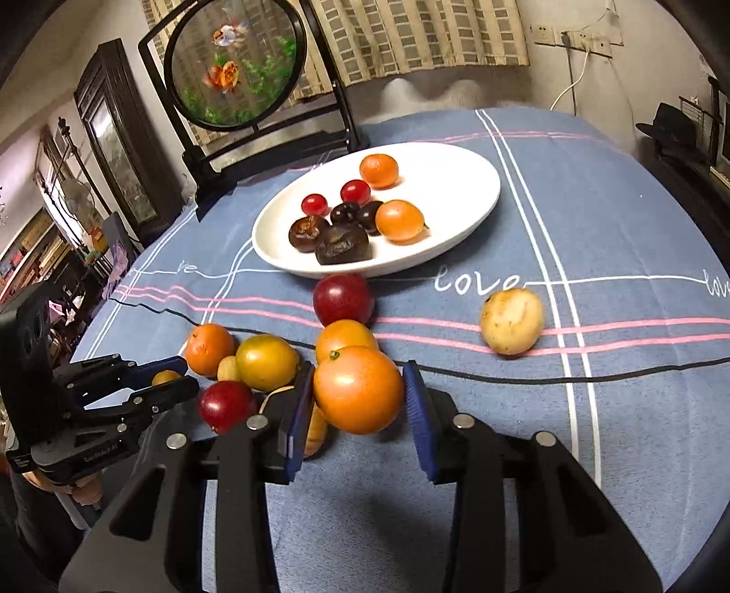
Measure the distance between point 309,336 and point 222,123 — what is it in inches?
18.55

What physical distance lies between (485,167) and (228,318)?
0.945ft

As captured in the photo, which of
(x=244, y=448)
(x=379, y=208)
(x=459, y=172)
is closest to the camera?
(x=244, y=448)

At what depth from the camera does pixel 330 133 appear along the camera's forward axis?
41.3cm

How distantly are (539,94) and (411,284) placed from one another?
1025 mm

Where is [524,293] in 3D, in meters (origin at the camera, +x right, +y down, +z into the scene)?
(0.087, -0.002, 0.132)

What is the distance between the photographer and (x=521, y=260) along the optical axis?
18.2 centimetres

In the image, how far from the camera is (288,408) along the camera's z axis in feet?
0.287

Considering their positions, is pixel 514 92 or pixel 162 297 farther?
pixel 514 92

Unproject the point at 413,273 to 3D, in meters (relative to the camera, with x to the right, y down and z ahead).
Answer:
(0.039, -0.018, 0.208)

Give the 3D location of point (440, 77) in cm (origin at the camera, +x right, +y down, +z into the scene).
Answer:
(27.8, -78.0, 73.8)

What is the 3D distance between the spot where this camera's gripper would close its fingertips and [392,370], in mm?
22

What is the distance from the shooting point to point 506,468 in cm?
6.3

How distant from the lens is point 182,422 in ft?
0.577

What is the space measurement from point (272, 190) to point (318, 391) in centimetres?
41.5

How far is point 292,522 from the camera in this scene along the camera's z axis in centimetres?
11.2

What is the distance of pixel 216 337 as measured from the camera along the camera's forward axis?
195mm

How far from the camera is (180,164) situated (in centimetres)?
125.3

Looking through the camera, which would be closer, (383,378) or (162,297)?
(383,378)

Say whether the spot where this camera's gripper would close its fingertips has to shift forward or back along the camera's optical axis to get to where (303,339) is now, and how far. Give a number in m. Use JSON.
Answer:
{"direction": "forward", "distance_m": 0.070}

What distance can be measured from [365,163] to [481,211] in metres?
0.162

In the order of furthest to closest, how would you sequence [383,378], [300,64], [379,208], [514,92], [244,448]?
[514,92] > [300,64] > [379,208] > [383,378] > [244,448]

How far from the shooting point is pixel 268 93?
0.364 meters

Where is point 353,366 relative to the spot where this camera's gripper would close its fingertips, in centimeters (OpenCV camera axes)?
(-0.4, -1.0, -2.2)

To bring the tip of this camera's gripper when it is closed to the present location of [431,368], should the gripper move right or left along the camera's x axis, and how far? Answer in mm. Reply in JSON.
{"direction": "right", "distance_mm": 39}

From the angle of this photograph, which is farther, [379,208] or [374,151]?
[374,151]

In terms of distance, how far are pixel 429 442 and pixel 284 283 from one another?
207mm
